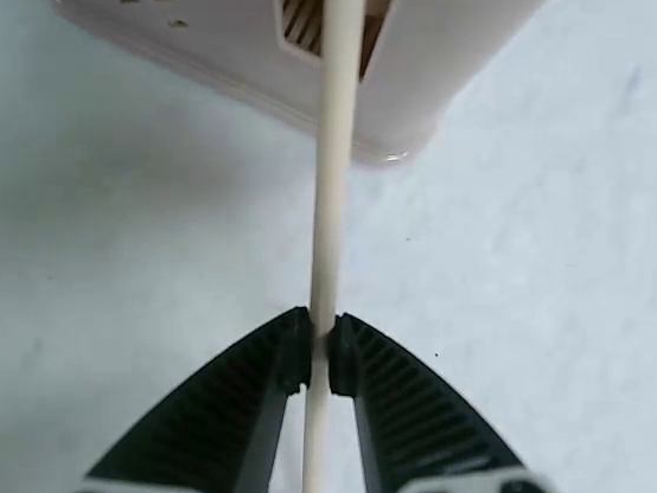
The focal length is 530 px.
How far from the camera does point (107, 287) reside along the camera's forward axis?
189 mm

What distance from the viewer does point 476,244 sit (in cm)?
20.0

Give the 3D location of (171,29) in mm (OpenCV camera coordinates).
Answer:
(-47, -66, 166)

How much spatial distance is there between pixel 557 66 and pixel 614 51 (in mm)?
25

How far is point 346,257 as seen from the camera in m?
0.196

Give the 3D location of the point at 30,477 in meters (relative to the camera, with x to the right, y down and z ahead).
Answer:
(-0.100, 0.077, 0.182)

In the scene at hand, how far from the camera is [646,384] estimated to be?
0.654 feet

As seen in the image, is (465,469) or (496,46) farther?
(496,46)

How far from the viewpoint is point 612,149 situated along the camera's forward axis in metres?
0.207

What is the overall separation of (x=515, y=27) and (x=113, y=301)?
6.06 inches

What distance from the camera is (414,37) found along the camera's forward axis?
0.105 m

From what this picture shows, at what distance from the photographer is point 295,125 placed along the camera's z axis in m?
0.197

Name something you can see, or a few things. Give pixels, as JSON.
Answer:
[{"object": "single chopstick", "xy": [335, 155]}]

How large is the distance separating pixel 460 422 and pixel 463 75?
2.97 inches

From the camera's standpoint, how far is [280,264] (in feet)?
0.636

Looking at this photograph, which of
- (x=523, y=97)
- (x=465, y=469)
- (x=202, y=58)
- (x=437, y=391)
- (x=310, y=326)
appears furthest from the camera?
(x=523, y=97)

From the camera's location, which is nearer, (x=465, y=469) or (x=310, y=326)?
(x=465, y=469)

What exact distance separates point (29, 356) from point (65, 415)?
0.024 metres
